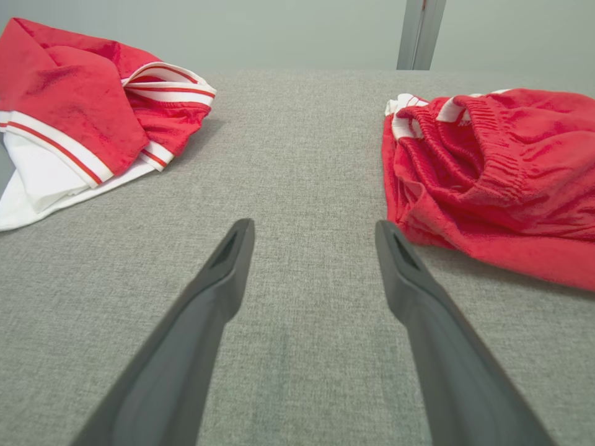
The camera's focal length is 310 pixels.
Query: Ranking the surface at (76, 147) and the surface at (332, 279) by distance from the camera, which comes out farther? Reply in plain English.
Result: The surface at (76, 147) is further.
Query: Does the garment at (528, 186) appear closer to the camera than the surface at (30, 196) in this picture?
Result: yes
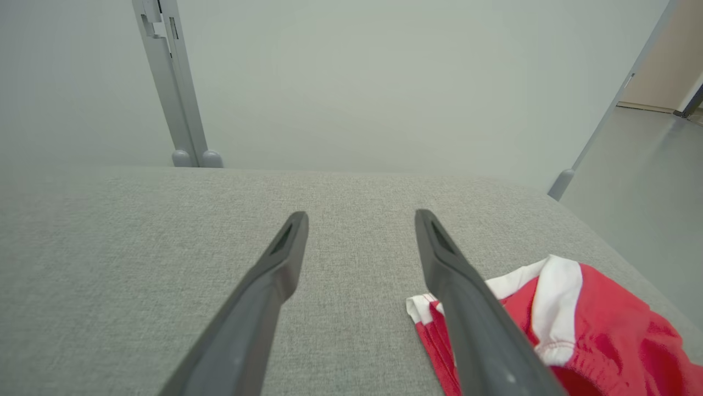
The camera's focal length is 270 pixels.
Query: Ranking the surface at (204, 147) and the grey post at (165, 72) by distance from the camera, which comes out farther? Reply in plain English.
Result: The surface at (204, 147) is further.
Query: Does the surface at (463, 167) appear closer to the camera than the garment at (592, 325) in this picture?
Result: no
